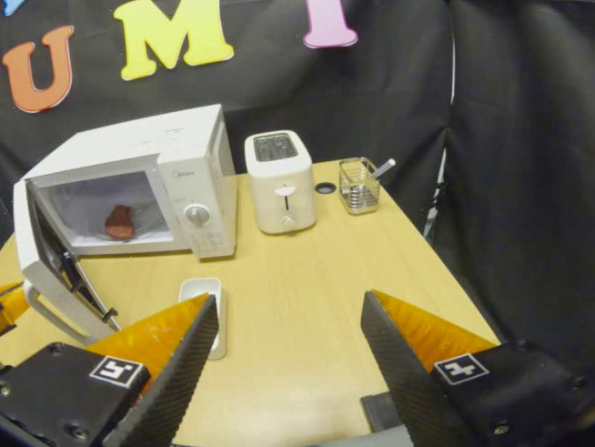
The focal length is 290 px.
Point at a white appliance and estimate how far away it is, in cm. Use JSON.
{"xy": [280, 188], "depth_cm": 53.3}
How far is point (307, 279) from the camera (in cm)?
47.1
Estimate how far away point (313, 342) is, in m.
0.356
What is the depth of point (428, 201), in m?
1.086
